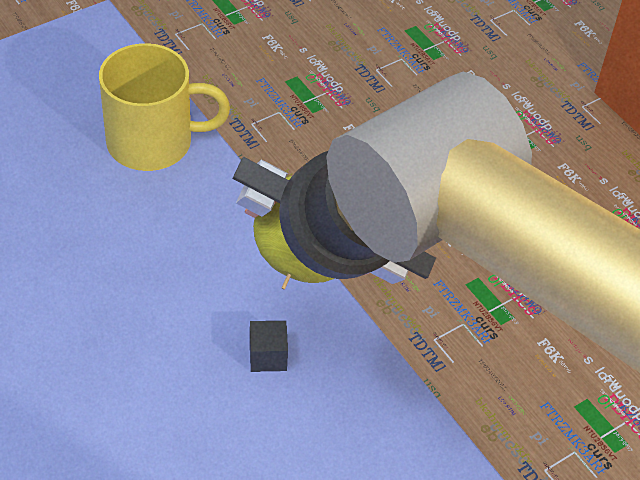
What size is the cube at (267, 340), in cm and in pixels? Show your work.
Real size ≈ 4.2 cm
Edges: (267, 321), (269, 371)
Size in pixels = √((269 − 267)² + (371 − 321)²) = 50 px
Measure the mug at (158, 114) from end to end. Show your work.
Real size ≈ 11.4 cm
Edges: (109, 55), (188, 149)
Size in pixels = √((188 − 109)² + (149 − 55)²) = 123 px
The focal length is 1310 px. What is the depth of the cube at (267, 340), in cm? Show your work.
Depth = focal length × real size ÷ size in pixels = 1310 × 4.2 ÷ 50 = 110.0 cm
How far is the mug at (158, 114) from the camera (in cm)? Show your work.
Depth = focal length × real size ÷ size in pixels = 1310 × 11.4 ÷ 123 = 121.4 cm
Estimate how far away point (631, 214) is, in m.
2.140
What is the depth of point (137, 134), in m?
1.178
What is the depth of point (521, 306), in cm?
201.1
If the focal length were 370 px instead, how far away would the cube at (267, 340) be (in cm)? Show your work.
Depth = focal length × real size ÷ size in pixels = 370 × 4.2 ÷ 50 = 31.1 cm
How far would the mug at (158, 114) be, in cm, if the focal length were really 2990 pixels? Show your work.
Depth = focal length × real size ÷ size in pixels = 2990 × 11.4 ÷ 123 = 277.1 cm
